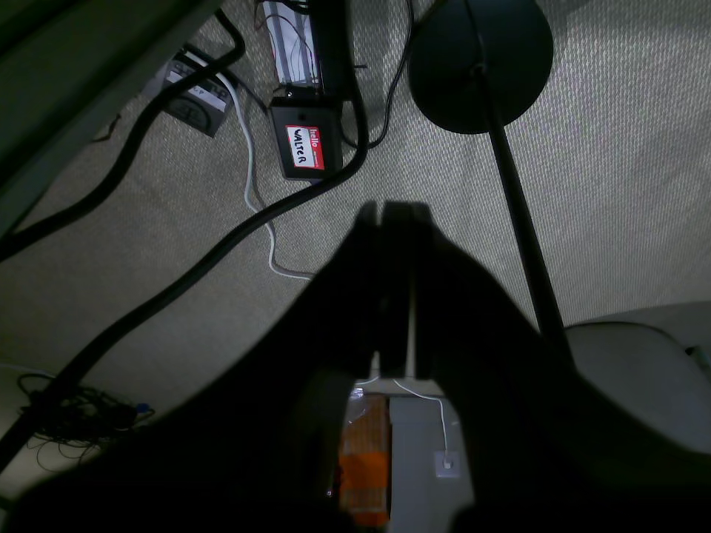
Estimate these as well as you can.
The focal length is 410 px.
> How far apart are the point at (185,362) and the point at (664,372) in real space, point to point?
140.7 centimeters
> Say how much deeper the point at (664,372) sits than the point at (632,34).
38.9 centimeters
> Tell me the distance from the viewpoint to the point at (222,263).
101.4 centimeters
> So how far away from us is the point at (326,78) in this picture?
58.0 centimeters
